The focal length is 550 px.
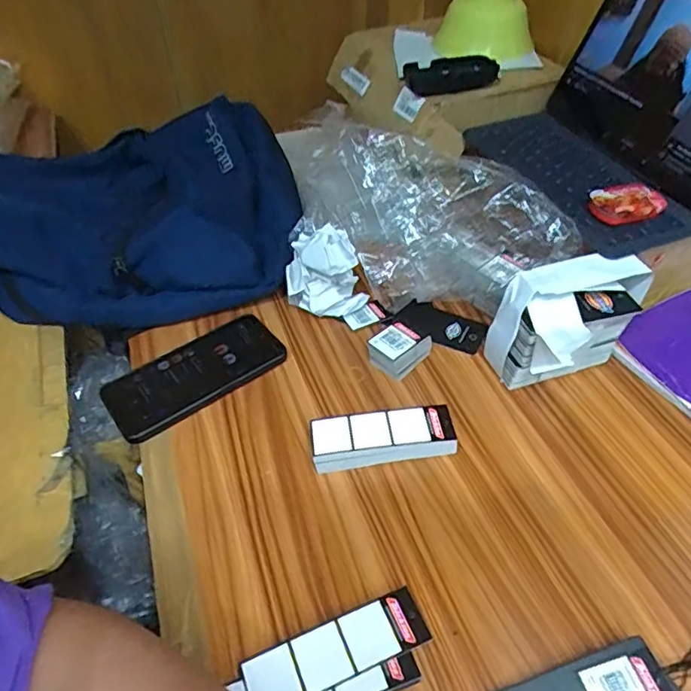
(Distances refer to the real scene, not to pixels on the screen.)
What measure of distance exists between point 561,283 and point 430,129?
284 mm

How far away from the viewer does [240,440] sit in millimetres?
488

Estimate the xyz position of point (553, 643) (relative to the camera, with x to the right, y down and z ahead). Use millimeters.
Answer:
(140, 201, 370)

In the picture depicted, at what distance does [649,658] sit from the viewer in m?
0.35

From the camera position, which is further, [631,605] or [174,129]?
[174,129]

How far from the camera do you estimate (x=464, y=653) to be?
1.209 feet

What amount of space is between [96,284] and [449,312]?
1.245ft

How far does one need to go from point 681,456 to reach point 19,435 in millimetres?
588

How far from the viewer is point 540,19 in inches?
29.76

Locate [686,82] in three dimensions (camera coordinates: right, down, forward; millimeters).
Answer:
(333, -257, 536)

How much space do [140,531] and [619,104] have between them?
2.269 ft

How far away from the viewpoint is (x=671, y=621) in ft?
1.24

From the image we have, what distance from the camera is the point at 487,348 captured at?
53.9cm

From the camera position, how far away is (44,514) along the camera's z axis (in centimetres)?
44.9

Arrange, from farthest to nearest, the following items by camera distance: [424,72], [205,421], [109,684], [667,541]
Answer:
[424,72] → [205,421] → [667,541] → [109,684]

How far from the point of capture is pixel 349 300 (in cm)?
60.0

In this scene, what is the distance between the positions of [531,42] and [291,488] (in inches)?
26.88

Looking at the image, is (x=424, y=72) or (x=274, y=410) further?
(x=424, y=72)

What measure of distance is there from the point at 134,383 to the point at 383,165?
1.093 feet

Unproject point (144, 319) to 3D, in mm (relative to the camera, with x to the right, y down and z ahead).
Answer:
(-215, -28, 588)

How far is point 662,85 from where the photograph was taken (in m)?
0.56

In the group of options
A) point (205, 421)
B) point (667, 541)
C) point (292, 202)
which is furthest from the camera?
point (292, 202)

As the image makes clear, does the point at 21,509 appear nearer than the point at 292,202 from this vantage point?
Yes
